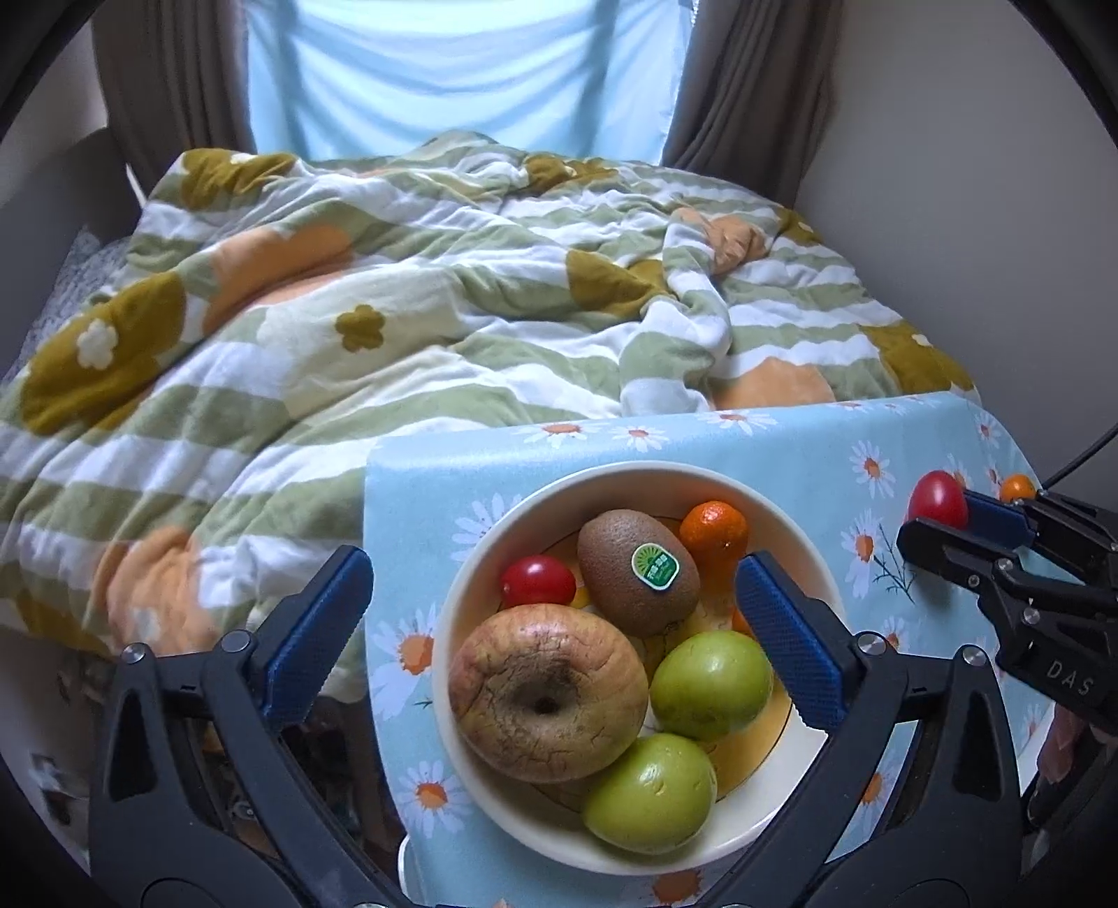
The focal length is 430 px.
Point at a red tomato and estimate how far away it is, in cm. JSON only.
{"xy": [537, 578], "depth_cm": 17.2}
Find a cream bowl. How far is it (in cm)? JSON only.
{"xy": [662, 489], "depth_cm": 21.1}
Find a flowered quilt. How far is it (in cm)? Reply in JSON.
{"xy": [293, 313], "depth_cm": 46.7}
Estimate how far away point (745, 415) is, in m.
0.313
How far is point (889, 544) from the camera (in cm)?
23.3
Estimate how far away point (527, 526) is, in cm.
18.9
